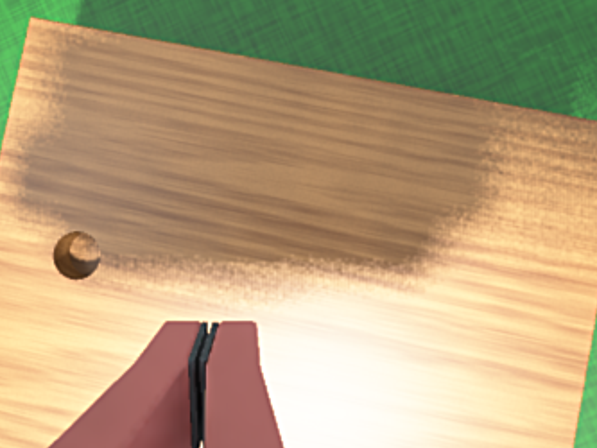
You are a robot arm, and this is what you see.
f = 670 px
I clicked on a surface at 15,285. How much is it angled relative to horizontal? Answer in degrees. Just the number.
0
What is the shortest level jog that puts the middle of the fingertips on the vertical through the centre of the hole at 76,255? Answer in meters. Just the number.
0.058
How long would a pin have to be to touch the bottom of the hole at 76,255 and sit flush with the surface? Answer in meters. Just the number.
0.014
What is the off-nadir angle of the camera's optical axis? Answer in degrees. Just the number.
2
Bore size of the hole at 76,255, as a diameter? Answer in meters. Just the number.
0.015
